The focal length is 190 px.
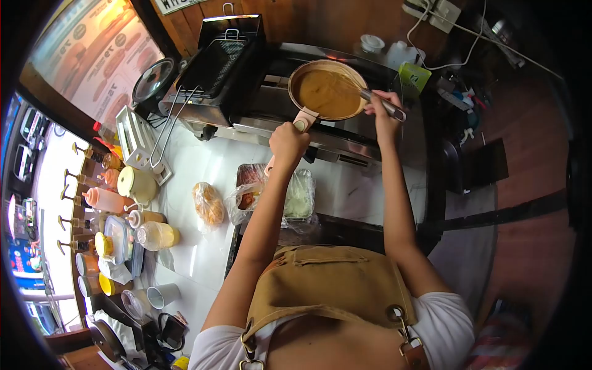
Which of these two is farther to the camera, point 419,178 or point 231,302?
point 419,178

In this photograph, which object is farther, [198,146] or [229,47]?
[198,146]

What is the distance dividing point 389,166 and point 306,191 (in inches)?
9.40

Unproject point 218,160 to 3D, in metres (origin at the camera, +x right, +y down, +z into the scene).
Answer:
(-0.243, -0.076, 0.603)

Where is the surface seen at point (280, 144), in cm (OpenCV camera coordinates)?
(-2.0, -7.7, 36.9)

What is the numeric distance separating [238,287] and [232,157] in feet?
1.449

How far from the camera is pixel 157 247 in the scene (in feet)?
1.372

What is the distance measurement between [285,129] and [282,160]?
0.070 metres

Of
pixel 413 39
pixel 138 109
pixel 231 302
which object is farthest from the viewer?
pixel 138 109

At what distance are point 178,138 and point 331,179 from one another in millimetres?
600

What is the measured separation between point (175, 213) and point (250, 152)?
0.334 m

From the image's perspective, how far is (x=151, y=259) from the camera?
52.5cm

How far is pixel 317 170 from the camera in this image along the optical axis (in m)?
0.584

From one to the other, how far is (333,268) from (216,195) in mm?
439

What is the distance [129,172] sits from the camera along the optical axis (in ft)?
1.506

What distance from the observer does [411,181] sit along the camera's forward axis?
0.557 meters

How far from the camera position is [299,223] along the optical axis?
465 millimetres

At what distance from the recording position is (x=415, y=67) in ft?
1.406

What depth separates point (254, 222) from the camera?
33.5 cm

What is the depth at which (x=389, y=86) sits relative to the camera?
19.13 inches

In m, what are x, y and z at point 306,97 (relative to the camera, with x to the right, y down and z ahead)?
(0.040, -0.225, 0.462)

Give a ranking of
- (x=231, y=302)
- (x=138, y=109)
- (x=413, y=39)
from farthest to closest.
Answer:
(x=138, y=109), (x=413, y=39), (x=231, y=302)

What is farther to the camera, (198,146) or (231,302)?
(198,146)
